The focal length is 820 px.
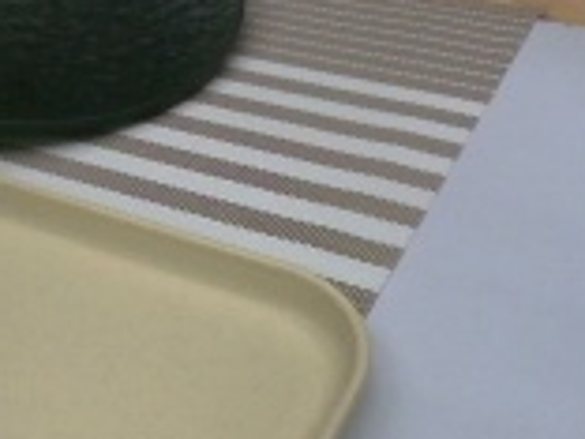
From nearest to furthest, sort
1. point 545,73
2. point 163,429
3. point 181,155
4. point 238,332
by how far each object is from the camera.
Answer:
point 163,429 → point 238,332 → point 181,155 → point 545,73

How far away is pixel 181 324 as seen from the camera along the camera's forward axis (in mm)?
221

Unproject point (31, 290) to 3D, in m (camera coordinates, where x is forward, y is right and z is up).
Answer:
(0.230, -0.075, -0.021)

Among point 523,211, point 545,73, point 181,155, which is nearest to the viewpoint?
point 523,211

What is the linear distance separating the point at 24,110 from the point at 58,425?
0.489 ft

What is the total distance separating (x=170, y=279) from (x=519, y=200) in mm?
119

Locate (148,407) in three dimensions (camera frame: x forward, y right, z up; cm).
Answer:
(19.7, -3.6, -4.6)

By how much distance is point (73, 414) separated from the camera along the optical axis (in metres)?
0.194

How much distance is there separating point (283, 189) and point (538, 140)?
9.8cm

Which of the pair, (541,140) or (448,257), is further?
(541,140)

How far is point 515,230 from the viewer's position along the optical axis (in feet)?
0.855

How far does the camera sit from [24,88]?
1.022ft

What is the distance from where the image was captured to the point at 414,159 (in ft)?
0.965

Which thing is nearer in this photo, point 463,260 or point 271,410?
point 271,410

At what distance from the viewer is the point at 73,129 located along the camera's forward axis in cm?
30.7

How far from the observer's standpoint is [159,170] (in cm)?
28.7

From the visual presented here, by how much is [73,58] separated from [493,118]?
16.9cm

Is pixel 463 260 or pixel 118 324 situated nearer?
pixel 118 324

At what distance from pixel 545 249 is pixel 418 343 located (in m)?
0.060

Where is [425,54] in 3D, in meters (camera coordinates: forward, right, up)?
(0.365, 0.057, 0.072)

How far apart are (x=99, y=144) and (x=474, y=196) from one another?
136 millimetres

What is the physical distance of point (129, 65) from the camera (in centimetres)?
33.2

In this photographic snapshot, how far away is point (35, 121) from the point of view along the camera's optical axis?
0.297 meters
